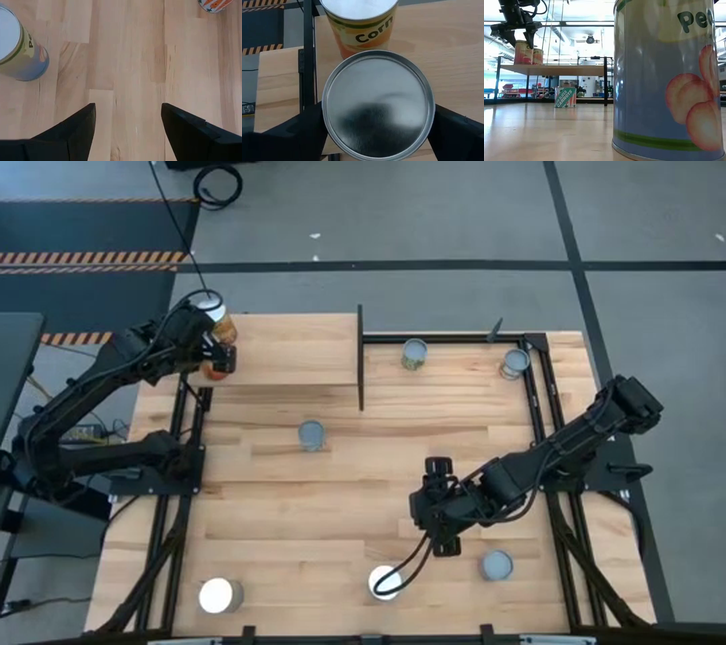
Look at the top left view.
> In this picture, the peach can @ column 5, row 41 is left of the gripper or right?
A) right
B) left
B
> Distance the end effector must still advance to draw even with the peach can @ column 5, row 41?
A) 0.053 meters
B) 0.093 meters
A
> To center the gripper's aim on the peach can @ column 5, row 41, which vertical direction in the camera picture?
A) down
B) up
B
